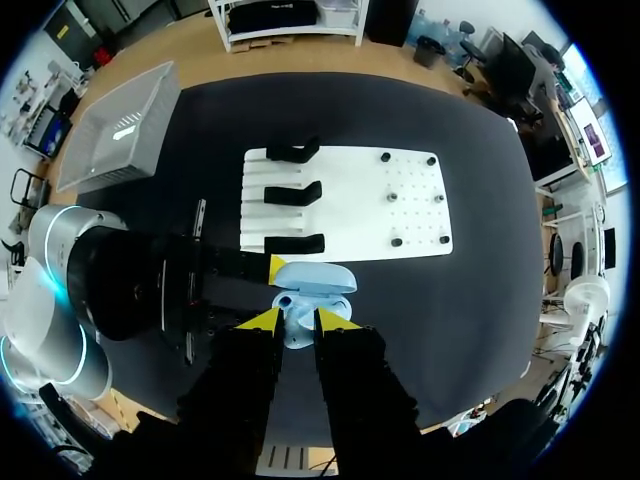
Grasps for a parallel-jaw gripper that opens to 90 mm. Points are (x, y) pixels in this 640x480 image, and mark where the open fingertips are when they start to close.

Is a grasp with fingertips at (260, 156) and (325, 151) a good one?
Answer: Yes

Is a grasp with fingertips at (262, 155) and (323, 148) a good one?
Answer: Yes

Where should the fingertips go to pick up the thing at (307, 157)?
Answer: [[283, 173], [303, 141]]

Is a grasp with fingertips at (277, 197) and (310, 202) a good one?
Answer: No

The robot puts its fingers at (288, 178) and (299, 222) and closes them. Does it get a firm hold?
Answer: Yes

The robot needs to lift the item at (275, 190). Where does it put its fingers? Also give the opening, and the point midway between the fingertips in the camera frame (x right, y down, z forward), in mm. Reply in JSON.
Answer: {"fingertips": [[292, 184], [294, 216]], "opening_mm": 42, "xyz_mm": [-17, -42, 263]}

